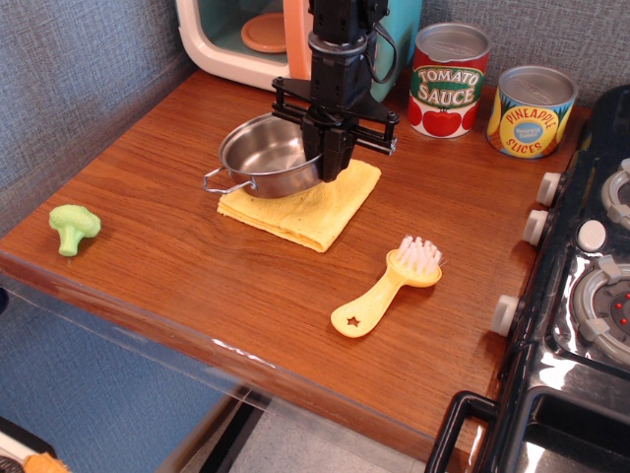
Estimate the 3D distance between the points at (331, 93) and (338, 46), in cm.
3.6
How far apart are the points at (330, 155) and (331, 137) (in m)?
0.01
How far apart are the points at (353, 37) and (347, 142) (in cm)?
7.6
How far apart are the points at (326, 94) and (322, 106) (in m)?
0.01
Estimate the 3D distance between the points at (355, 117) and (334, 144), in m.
0.03
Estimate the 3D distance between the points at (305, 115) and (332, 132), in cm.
2.5
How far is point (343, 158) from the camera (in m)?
0.44
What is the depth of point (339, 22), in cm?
38.3
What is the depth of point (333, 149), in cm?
43.8
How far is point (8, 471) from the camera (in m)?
0.26
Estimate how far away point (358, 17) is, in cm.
38.5
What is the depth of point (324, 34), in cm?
39.3
